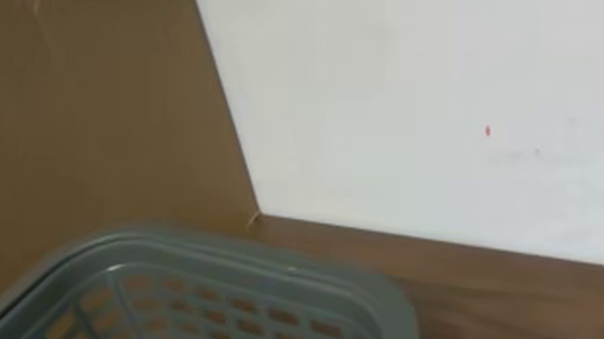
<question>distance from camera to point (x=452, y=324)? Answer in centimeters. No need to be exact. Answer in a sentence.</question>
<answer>Along the camera's viewing axis, point (x=452, y=324) is 71 cm out.</answer>
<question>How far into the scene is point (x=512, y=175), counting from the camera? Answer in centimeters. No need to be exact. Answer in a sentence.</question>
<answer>In camera coordinates, point (x=512, y=175) has a depth of 73 cm.</answer>
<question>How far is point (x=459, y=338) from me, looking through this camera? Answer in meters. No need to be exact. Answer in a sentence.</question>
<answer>Relative to the camera, point (x=459, y=338) sits at a depth of 0.69 m.</answer>
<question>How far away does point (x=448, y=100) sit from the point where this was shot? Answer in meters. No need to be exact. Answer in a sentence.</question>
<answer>Looking through the camera, point (x=448, y=100) is about 0.72 m away.</answer>
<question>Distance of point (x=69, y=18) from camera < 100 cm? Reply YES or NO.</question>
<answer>YES</answer>
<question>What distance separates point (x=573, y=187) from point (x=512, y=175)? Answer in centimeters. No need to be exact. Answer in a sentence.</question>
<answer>Measured in 3D, the distance from point (x=573, y=187) to point (x=512, y=175) is 7 cm.</answer>
